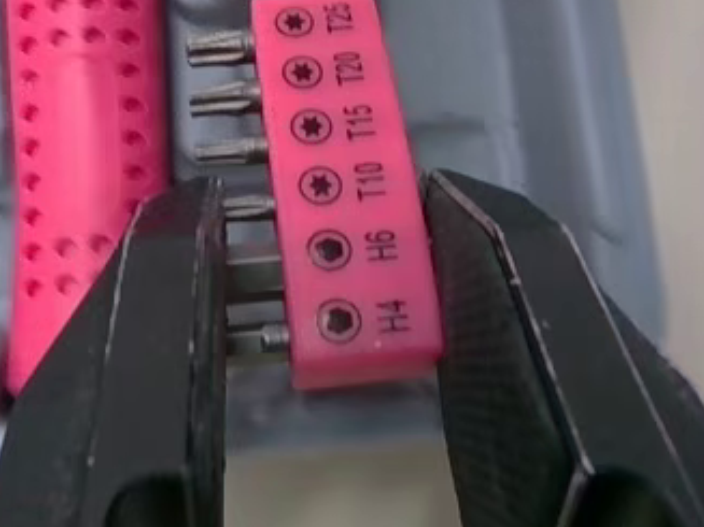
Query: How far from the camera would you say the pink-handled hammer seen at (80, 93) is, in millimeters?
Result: It's roughly 99 millimeters from the lens.
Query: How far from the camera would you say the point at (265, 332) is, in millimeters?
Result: It's roughly 91 millimeters from the lens.
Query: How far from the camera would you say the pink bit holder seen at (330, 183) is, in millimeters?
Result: It's roughly 94 millimeters from the lens.
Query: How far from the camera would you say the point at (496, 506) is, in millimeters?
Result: It's roughly 72 millimeters from the lens.
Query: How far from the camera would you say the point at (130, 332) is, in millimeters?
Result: It's roughly 65 millimeters from the lens.
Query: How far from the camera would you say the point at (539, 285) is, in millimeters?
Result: It's roughly 70 millimeters from the lens.
